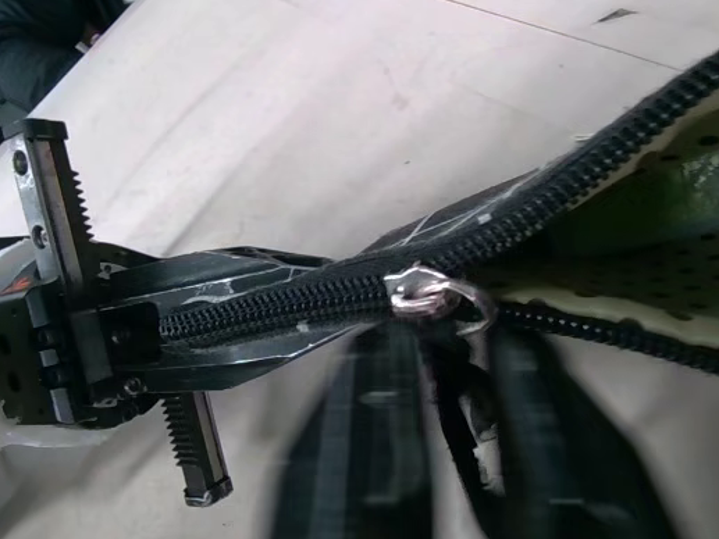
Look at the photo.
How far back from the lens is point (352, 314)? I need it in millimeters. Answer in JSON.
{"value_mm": 84}
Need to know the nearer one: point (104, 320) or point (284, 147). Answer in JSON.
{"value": "point (104, 320)"}
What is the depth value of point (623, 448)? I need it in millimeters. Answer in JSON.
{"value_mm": 63}
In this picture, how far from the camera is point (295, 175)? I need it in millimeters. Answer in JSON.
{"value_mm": 266}
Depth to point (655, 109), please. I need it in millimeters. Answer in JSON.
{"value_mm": 65}
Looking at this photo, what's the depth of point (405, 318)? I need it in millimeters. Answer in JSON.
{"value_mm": 80}
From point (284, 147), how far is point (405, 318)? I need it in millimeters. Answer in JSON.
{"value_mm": 218}
